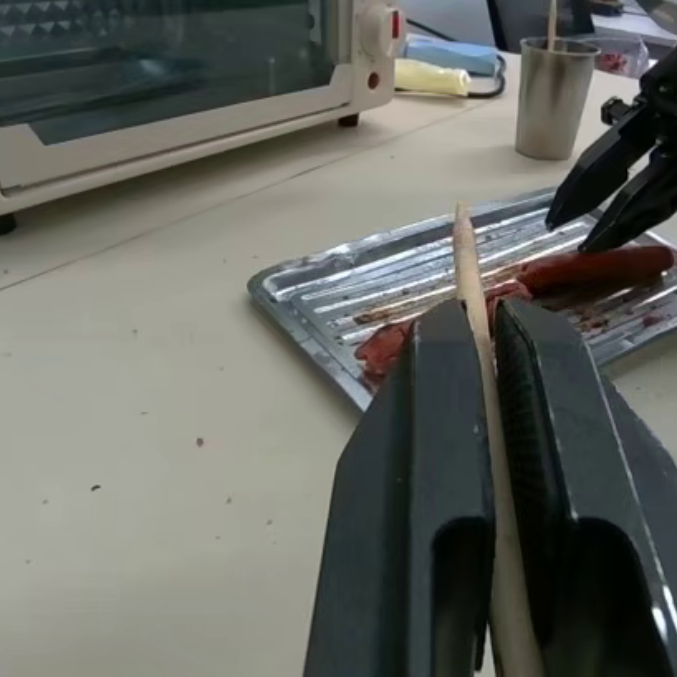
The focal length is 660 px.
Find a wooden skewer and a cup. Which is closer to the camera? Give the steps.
Wooden skewer: pixel (513, 628), depth ~ 6.4 cm
Cup: pixel (555, 76), depth ~ 50.1 cm
Comparison: 6.4 < 50.1
Closer: wooden skewer
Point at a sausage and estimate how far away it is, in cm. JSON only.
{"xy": [618, 270], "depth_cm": 33.3}
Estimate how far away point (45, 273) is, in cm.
32.2
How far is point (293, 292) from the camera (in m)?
0.317
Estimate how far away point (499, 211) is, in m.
0.395
